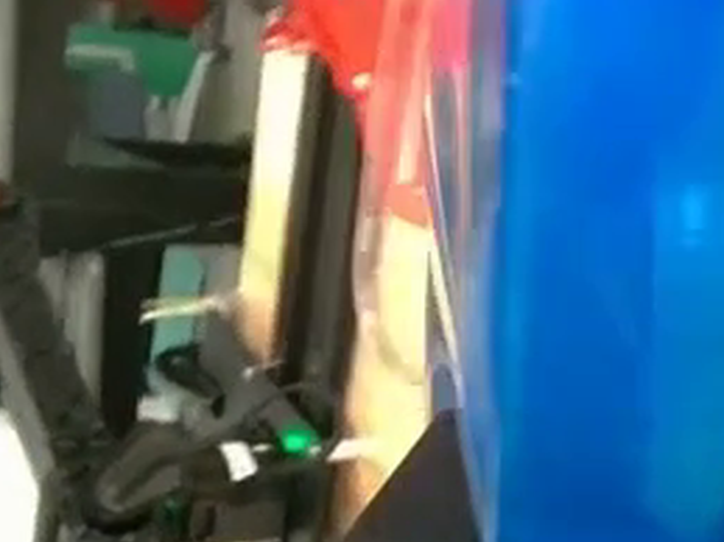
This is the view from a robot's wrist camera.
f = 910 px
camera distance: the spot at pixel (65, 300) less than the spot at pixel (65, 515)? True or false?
false
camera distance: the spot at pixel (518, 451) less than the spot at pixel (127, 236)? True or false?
true
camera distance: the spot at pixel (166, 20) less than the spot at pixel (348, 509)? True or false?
false
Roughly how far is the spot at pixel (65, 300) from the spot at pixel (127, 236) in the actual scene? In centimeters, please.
around 8.9 cm
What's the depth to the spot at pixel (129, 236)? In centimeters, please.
around 91.6 cm
